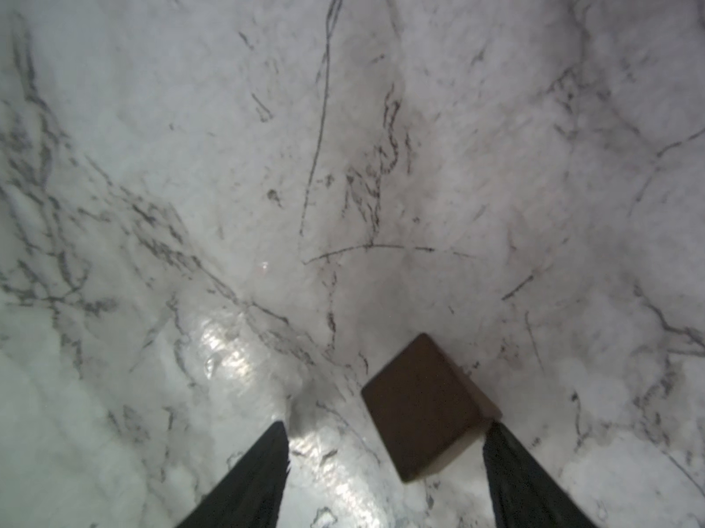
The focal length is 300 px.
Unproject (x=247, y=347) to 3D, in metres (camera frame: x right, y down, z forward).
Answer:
(-0.033, 0.026, 0.100)

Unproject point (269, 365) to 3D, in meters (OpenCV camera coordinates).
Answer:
(-0.026, 0.031, 0.100)

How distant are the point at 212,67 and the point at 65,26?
4.0 centimetres

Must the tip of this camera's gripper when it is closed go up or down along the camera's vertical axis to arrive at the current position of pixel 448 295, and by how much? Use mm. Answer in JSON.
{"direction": "up", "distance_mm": 44}

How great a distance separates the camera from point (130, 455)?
112 millimetres

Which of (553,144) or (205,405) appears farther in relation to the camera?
(205,405)

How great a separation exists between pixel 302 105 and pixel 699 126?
4.37 inches

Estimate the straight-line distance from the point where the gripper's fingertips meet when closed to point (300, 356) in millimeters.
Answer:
37

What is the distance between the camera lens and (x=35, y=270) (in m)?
0.10

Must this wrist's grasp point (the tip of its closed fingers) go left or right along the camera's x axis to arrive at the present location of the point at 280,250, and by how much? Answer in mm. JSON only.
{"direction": "left", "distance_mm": 31}

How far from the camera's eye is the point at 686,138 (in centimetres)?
7.3

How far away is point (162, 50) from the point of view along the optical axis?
89 millimetres

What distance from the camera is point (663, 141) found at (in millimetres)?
74

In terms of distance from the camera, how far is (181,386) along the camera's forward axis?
0.10m

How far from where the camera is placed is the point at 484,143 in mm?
81

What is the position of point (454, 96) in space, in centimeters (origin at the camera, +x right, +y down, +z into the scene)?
(2.9, -4.3, 8.0)

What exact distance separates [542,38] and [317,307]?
0.10 metres

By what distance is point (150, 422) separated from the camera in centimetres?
10.9

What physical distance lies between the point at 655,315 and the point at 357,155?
0.10 m

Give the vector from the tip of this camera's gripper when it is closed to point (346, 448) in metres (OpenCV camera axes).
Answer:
(-0.012, 0.006, 0.009)

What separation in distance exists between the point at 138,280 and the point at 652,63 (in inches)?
6.29

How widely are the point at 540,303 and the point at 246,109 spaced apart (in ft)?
0.34

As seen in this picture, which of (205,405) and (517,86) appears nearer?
(517,86)

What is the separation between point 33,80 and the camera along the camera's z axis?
0.10 metres
